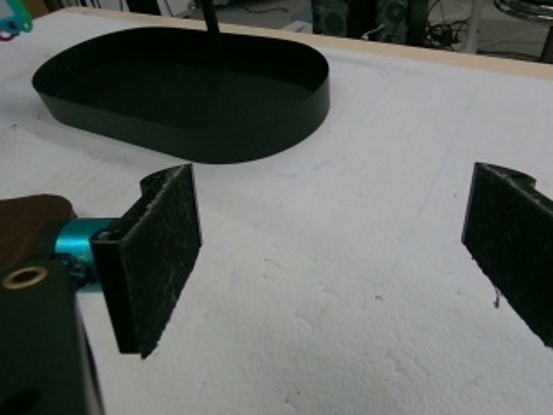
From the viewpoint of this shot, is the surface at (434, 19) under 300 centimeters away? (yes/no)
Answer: yes
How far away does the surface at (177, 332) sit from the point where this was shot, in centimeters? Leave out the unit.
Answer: 18.6
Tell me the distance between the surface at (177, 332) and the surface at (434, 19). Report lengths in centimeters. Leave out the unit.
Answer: 213.8
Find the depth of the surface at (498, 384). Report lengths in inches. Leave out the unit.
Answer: 5.7
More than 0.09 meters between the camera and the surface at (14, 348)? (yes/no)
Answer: no
